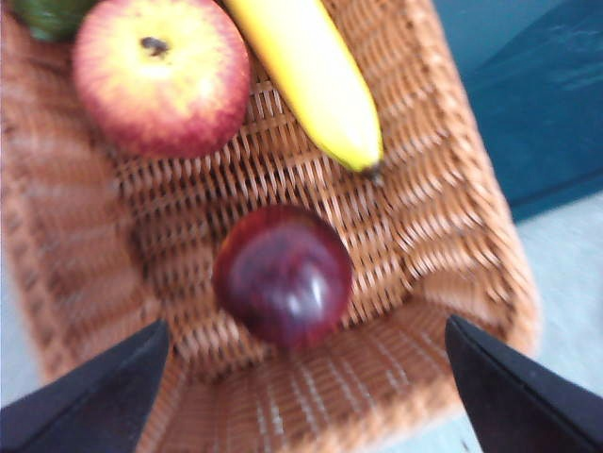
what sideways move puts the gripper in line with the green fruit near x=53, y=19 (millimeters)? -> Left by 111 millimeters
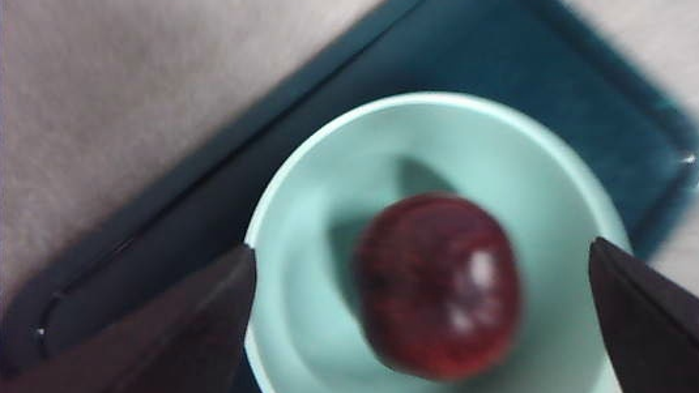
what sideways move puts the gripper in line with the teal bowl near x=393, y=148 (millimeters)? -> Left by 13 millimeters
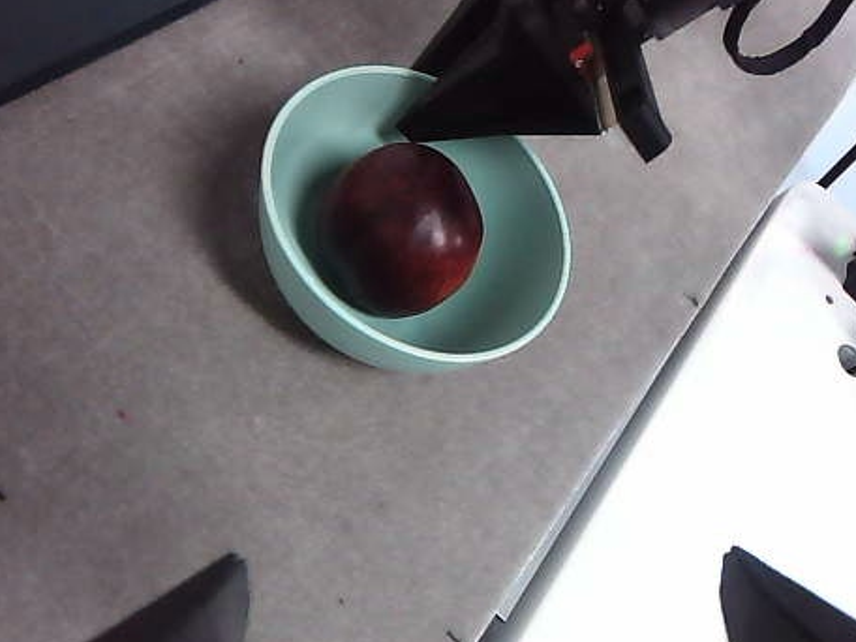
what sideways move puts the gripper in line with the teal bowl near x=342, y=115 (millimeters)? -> Left by 56 millimeters
